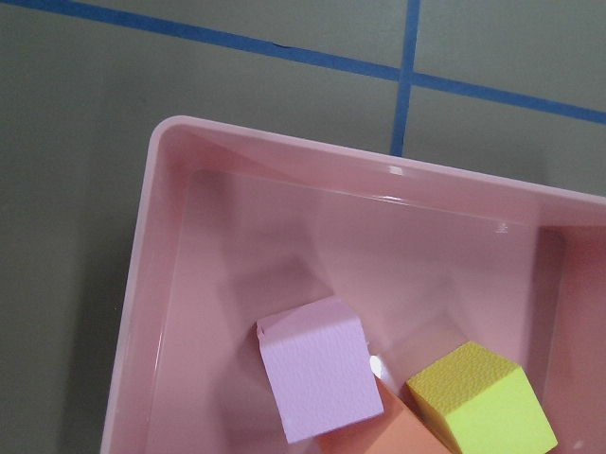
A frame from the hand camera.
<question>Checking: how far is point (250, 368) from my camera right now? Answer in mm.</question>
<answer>about 312 mm</answer>
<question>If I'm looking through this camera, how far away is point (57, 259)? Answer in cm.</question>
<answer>about 29.2 cm</answer>
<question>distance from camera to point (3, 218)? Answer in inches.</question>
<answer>about 11.3 in</answer>
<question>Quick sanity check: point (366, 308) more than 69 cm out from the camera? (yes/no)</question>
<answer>no</answer>
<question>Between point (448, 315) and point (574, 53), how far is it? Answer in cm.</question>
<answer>about 24.0 cm</answer>
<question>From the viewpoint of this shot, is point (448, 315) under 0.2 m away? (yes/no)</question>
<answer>no</answer>
